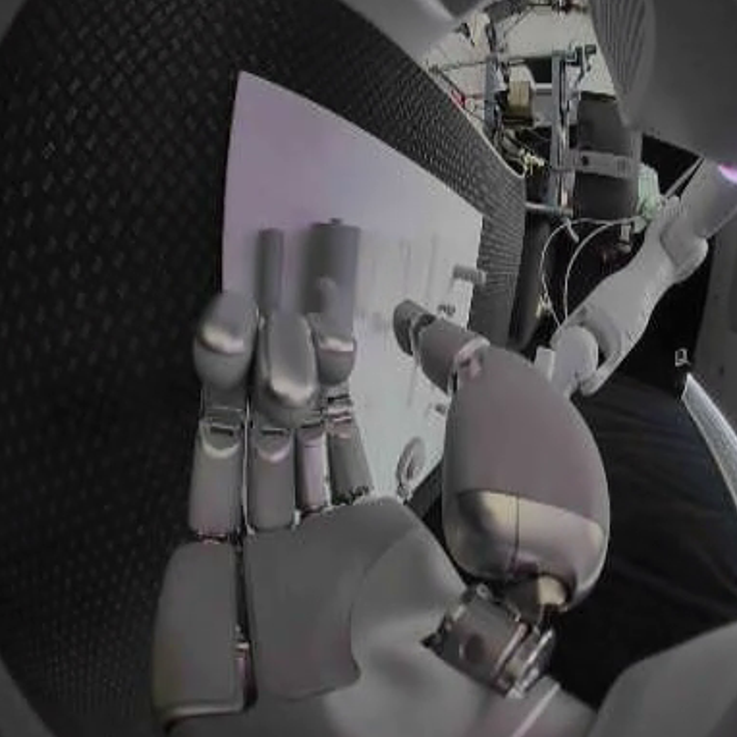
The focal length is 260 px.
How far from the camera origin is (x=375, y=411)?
0.892ft

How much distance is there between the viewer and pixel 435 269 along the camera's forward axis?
28.3 centimetres

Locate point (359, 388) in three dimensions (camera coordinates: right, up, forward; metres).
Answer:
(-0.008, -0.015, 0.244)

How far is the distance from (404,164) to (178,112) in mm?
184

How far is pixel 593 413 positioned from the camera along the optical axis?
1.331m

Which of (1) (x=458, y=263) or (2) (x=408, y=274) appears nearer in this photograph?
(2) (x=408, y=274)

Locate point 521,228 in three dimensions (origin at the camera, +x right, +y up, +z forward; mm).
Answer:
(391, 282, 554)

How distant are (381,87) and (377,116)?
0.024 m

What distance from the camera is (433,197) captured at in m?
0.250

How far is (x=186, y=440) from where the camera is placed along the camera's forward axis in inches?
5.43

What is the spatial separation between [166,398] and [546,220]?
51.86 inches

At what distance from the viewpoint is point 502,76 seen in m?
0.806

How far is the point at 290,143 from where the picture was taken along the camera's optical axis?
0.131 m

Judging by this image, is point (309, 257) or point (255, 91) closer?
point (255, 91)

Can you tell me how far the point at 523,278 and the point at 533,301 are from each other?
104 mm

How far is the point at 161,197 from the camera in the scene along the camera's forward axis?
95 mm

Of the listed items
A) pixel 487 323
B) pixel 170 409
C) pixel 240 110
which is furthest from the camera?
pixel 487 323

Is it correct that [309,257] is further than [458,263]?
No

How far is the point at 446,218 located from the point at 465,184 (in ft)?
0.245

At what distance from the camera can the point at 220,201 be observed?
118 millimetres

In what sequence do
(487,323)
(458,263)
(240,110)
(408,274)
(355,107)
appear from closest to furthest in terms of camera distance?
(240,110), (355,107), (408,274), (458,263), (487,323)

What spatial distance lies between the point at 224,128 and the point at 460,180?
0.286 metres

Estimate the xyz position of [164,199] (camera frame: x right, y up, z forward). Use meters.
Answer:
(-0.104, 0.067, 0.097)
